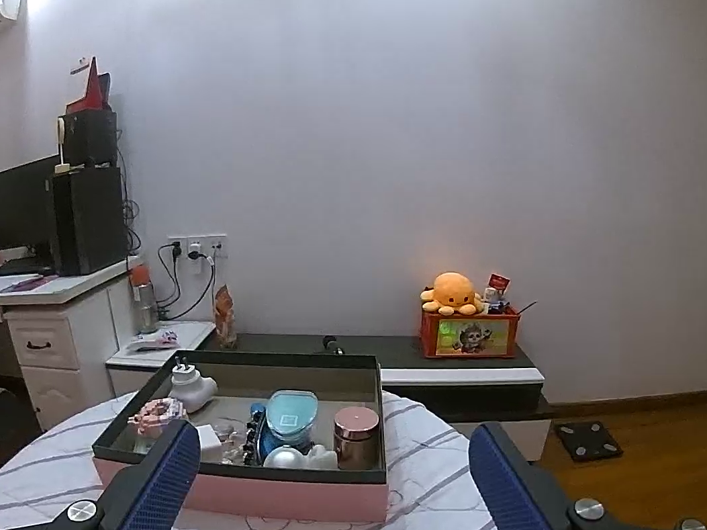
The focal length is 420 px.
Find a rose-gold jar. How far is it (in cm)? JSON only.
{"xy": [356, 430], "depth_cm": 37.9}
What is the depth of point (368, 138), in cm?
135.2
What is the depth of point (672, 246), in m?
1.358
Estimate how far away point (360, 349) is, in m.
1.446
